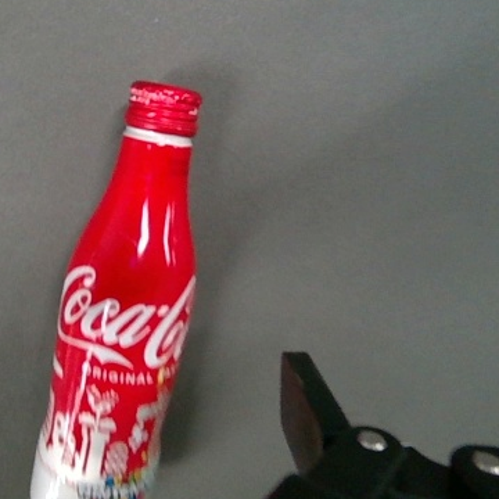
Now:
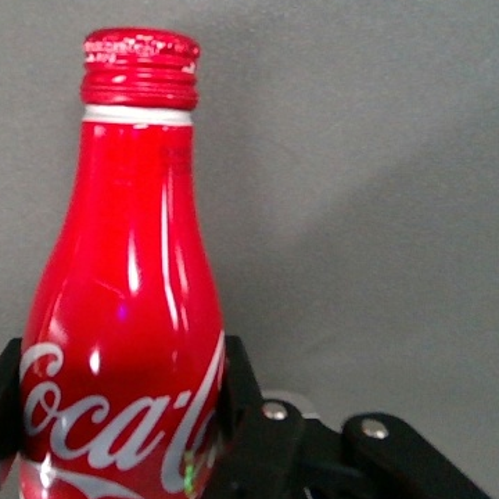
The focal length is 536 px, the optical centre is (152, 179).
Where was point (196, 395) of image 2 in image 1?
[172, 309]
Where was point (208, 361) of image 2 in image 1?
[183, 289]
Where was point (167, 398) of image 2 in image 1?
[154, 307]
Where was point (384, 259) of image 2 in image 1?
[294, 227]
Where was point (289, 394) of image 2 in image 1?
[229, 318]
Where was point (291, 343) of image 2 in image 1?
[232, 284]
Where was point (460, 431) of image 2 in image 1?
[343, 342]
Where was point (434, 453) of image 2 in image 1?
on the gripper
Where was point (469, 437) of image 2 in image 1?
[348, 346]
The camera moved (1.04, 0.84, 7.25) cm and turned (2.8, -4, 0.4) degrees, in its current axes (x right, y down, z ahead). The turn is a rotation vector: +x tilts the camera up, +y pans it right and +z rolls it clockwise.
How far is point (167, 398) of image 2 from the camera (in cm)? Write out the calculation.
Match in image 1: (154, 307)
Lens distortion: small
Without the rotation = (154, 307) rotated by (-2.8, 4, -0.4) degrees = (193, 335)
Parallax in y = 335 - 398 = -63 px
Pixels from centre = 335 - 179 = 156 px
Depth = (focal length * move down - pixels from centre * move ahead) / parallax = (536 * 0.84 - 156 * 7.25) / (-63) = (450.24 - 1131) / (-63) = -680.76 / (-63) = 10.8 cm
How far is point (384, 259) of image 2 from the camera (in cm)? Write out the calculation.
Match in image 1: (294, 227)
Lens distortion: small
Without the rotation = (294, 227) rotated by (-2.8, 4, -0.4) degrees = (336, 254)
Parallax in x = 336 - 384 = -48 px
Pixels from centre = 336 - 152 = 184 px
Depth = (focal length * move right - pixels from centre * move ahead) / parallax = (536 * 1.04 - 184 * 7.25) / (-48) = (557.44 - 1334) / (-48) = -776.56 / (-48) = 16.2 cm
